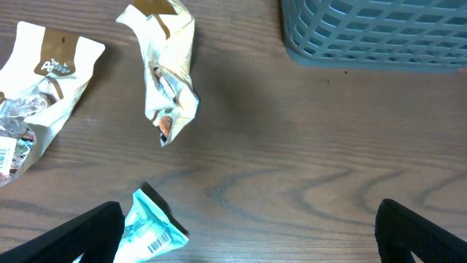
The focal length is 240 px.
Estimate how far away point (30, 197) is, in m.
0.287
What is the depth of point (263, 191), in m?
0.324
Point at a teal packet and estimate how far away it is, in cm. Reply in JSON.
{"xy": [151, 237], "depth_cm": 27.0}
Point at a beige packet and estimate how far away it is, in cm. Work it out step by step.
Pixel: (31, 110)
Endpoints: (6, 182), (62, 32)
Span in pixels = sqrt((62 - 6)**2 + (182 - 32)**2) = 160 px
True span ~ 20.1 cm
Distance = focal length * true span / span in pixels = 240 * 20.1 / 160 = 30.1 cm
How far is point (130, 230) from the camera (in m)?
0.277
